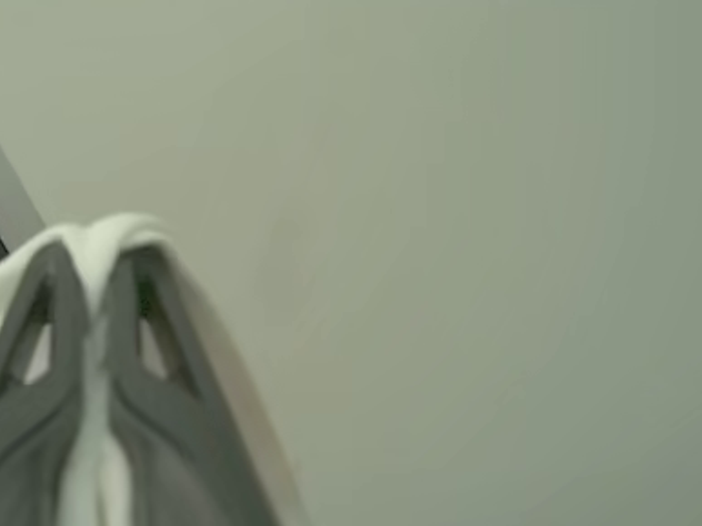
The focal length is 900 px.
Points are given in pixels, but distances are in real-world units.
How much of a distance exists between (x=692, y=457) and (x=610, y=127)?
17.0 centimetres

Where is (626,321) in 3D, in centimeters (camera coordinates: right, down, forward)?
(12.2, 2.6, 47.8)

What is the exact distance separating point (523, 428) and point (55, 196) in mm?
254

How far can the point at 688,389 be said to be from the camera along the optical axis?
49.2 centimetres

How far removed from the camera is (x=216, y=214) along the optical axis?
43.4 centimetres

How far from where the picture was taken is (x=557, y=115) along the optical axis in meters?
0.440

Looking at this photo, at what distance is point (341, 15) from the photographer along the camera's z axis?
41.4cm

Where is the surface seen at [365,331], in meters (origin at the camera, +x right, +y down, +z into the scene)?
(0.005, 0.033, 0.463)

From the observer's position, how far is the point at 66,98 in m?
0.408

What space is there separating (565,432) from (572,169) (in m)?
0.131

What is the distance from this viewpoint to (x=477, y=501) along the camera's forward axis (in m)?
0.497

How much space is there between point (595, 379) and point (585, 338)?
0.072 ft

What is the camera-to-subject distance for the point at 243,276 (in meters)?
0.447

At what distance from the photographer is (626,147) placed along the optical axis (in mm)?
449

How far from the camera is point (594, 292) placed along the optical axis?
1.547 feet

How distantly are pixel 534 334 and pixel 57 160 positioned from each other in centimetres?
24.2

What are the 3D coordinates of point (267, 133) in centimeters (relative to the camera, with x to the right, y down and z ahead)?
(-3.8, -6.1, 42.6)
